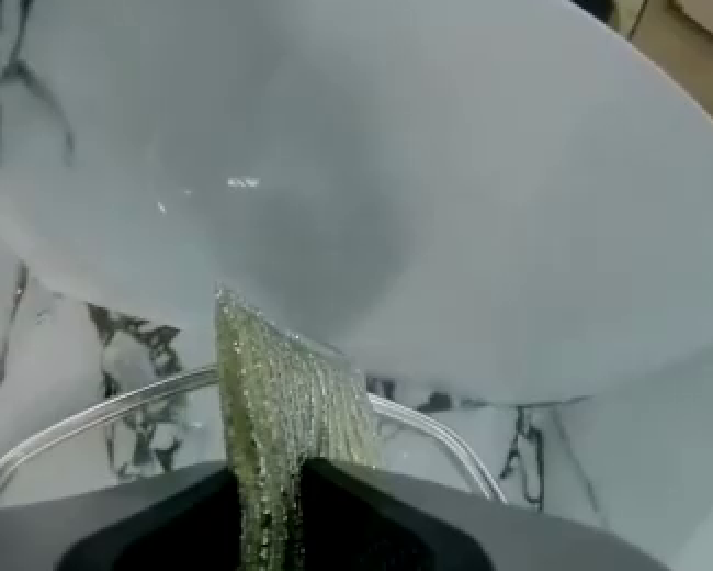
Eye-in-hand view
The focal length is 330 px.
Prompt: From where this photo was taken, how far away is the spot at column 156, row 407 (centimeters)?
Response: 13.3 centimeters

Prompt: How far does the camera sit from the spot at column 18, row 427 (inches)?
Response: 3.9 inches

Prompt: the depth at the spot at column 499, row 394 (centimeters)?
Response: 18.8 centimeters

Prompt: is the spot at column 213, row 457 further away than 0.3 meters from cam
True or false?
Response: False

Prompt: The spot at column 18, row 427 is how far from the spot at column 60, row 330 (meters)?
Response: 0.056 meters

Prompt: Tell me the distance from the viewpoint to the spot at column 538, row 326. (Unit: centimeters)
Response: 12.8 centimeters

